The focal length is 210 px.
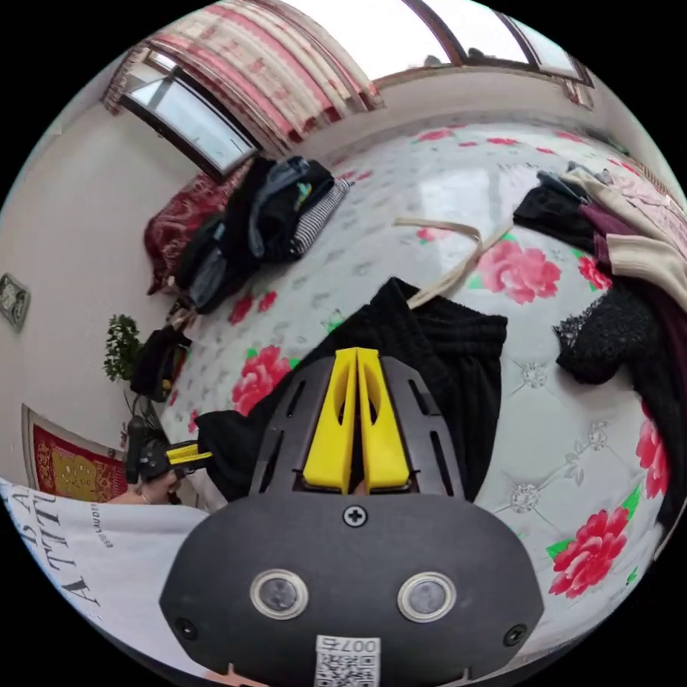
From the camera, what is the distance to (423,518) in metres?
0.040

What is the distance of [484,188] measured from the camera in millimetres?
413

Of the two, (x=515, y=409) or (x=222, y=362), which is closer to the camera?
(x=515, y=409)

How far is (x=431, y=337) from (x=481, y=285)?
6.05 inches

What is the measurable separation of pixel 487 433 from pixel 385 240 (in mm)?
484

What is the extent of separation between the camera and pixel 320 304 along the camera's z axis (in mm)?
512

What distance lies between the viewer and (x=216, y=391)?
2.025 feet

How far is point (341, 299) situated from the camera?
48.0cm

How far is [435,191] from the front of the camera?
19.83 inches

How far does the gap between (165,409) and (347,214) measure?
132.8 cm

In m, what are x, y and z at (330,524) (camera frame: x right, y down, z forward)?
(-0.004, 0.046, 0.041)

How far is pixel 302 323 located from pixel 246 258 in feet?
1.313

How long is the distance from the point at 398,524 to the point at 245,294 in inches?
36.36

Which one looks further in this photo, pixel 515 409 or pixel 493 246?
pixel 493 246

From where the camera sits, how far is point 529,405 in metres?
0.203

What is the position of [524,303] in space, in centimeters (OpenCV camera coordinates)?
(29.5, -6.9, 26.0)

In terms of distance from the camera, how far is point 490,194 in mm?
394

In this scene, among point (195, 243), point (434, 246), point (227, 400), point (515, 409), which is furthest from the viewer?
point (195, 243)

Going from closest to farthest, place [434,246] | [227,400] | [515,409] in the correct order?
[515,409] < [434,246] < [227,400]

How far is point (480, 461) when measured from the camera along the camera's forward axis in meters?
0.193

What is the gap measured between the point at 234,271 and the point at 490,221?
3.152 feet

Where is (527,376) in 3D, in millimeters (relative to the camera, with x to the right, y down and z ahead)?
(257, 43, 219)
